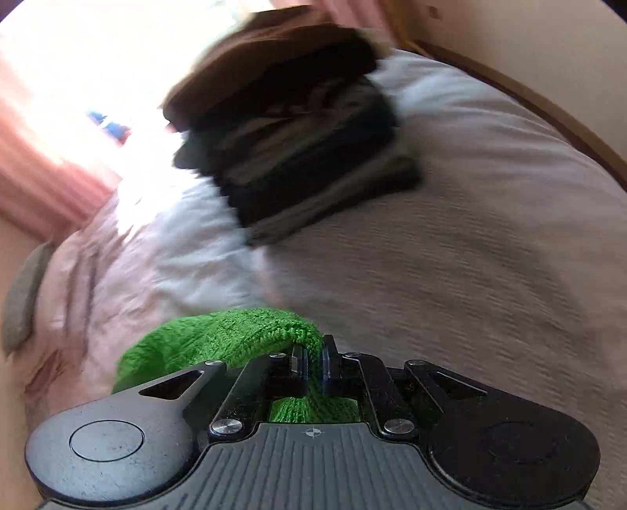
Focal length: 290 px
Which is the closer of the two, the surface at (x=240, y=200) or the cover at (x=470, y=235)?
The cover at (x=470, y=235), I think.
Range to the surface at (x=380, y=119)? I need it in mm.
Around 358 mm.
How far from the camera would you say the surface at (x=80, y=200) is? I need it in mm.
That's 1450 mm.
